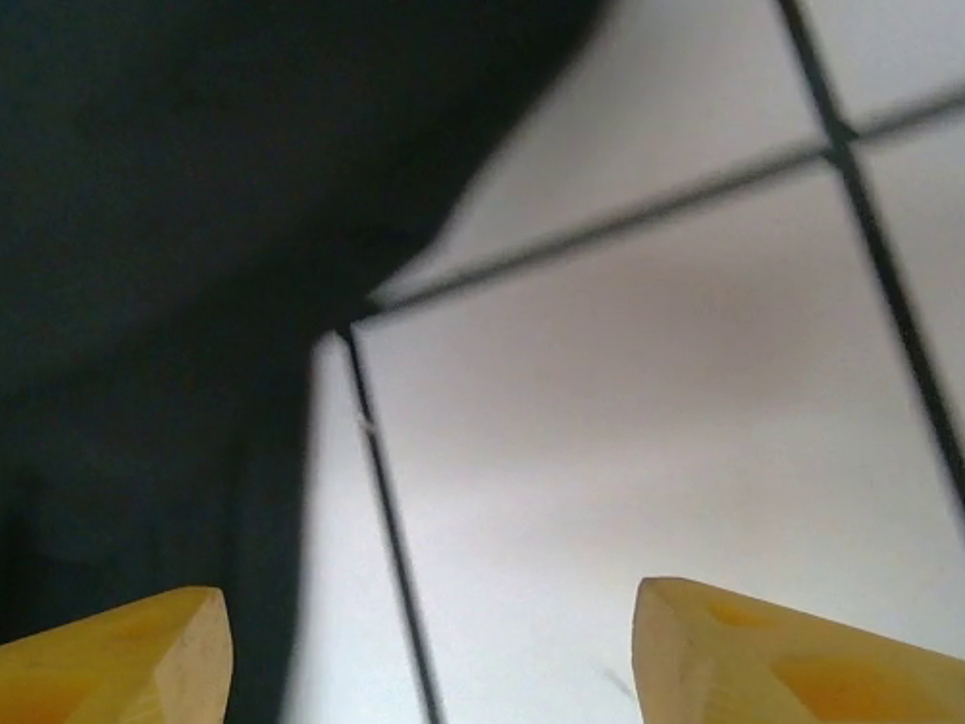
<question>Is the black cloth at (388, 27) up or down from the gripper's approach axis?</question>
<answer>up</answer>
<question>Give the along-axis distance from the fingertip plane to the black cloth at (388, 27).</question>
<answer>9.7 cm</answer>
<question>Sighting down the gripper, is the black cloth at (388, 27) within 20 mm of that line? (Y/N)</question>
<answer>N</answer>
